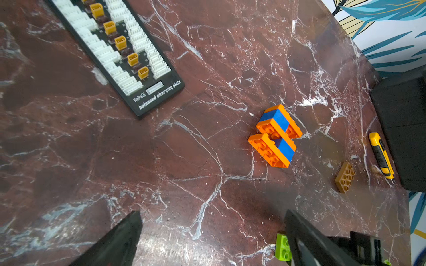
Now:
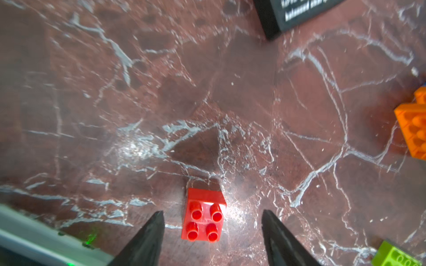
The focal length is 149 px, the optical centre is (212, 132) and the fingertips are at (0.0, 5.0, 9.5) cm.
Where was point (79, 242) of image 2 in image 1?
out of view
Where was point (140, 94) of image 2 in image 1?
[10, 195]
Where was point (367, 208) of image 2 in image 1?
[256, 214]
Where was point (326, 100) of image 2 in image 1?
[197, 147]
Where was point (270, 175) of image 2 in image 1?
[167, 220]
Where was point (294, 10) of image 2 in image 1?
[145, 101]
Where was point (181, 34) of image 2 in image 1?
[54, 132]
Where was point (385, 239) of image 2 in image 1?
[278, 231]
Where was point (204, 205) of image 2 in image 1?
out of view
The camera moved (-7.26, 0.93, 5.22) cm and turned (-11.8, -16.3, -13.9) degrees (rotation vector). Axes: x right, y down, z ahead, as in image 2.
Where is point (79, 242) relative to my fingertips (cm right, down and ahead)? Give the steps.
Match in image 1: out of view, so can't triangulate
Estimated depth ≈ 12.2 cm
Right of the camera ≈ -10.9 cm
Down from the camera ≈ 8.4 cm
Offset = (right, down, depth) − fingertips = (-10.9, 8.4, 12.2) − (0.0, 5.0, 9.5) = (-10.9, 3.4, 2.7) cm
Would closing now pinch that exact spot? no
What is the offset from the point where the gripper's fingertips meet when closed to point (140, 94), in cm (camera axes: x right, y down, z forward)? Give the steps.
Match in image 1: (10, 195)
Lens distortion: small
With the camera's turn undone = (10, 195) rotated by (11.8, 16.3, 13.9) degrees = (99, 119)
Shift in x = 99 − 140 = -41 px
Pixels from centre = 99 − 212 = -113 px
Depth = (focal length × move right − pixels from centre × move ahead) ÷ shift = (149 × (-7.26) − (-113) × 5.22) ÷ (-41) = (-1081.74 − (-589.86)) ÷ (-41) = -491.88 ÷ (-41) = 12.0 cm
Right of the camera ≈ -5.8 cm
Down from the camera ≈ -2.9 cm
Offset = (right, down, depth) − fingertips = (-5.8, -2.9, 12.0) − (0.0, 5.0, 9.5) = (-5.8, -7.9, 2.5) cm
Would closing now pinch that exact spot? no
